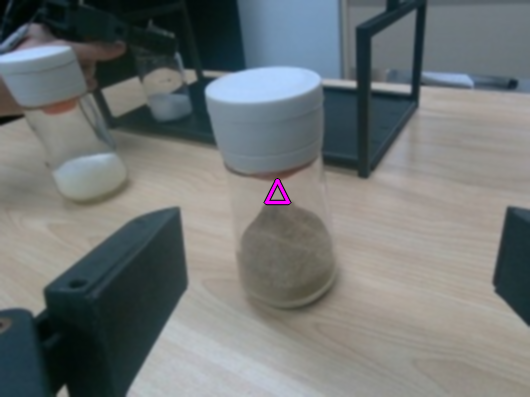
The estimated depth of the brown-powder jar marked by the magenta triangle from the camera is 0.19 m.
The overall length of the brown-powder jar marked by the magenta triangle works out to 0.15 m.
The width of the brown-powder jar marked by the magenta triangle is 0.05 m.
